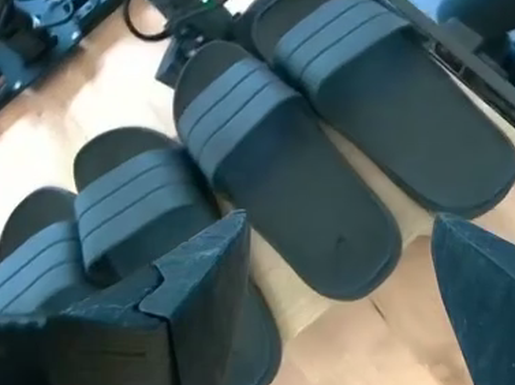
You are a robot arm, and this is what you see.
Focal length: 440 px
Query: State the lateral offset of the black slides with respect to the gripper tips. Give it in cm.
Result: 0.4 left
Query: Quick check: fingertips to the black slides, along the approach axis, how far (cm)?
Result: 19.3
